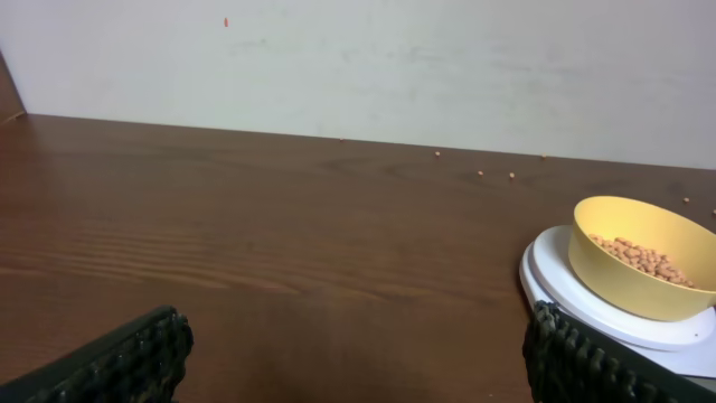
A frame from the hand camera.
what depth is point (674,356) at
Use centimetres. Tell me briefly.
Relative to the camera, point (674,356) sits at a depth of 26 centimetres.

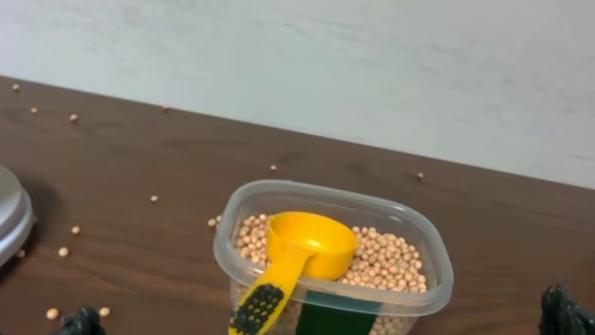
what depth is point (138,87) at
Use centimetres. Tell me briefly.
Relative to the camera, point (138,87) sits at a depth of 61 centimetres.

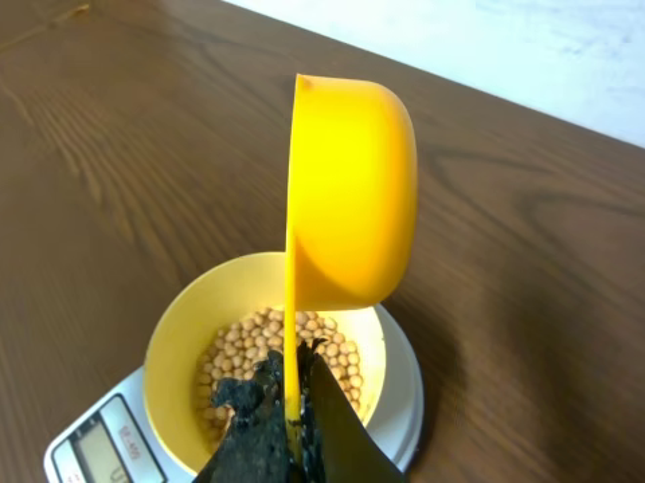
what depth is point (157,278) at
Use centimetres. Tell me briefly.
Relative to the camera, point (157,278) sits at a depth of 35 centimetres.

